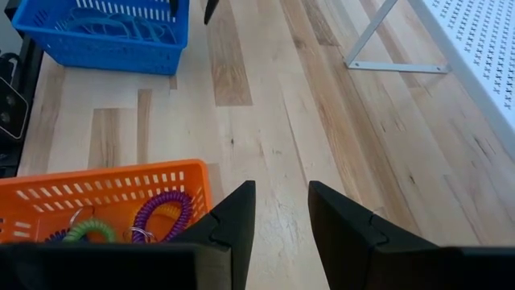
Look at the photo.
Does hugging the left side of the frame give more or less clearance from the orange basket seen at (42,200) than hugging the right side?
less

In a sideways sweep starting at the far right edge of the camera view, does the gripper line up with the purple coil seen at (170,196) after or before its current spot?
after

